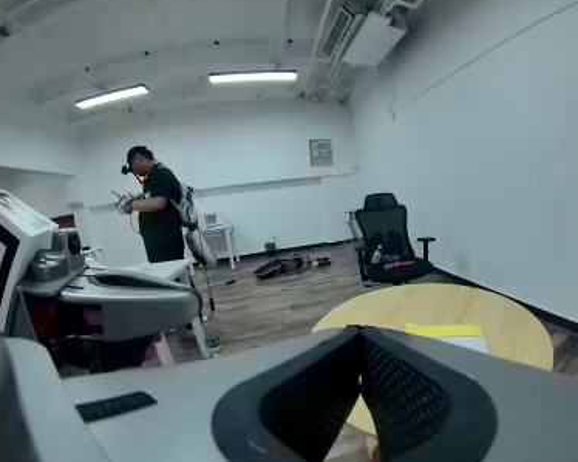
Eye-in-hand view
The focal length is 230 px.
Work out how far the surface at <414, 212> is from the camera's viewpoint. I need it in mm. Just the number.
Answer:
2658
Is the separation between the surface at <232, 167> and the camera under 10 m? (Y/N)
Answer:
Y
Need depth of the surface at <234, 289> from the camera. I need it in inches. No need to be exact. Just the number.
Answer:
128
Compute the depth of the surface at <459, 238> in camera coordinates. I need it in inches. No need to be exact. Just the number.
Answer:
74
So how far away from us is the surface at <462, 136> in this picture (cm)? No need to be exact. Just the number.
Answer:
162
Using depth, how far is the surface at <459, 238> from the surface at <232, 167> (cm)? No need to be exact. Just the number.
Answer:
414
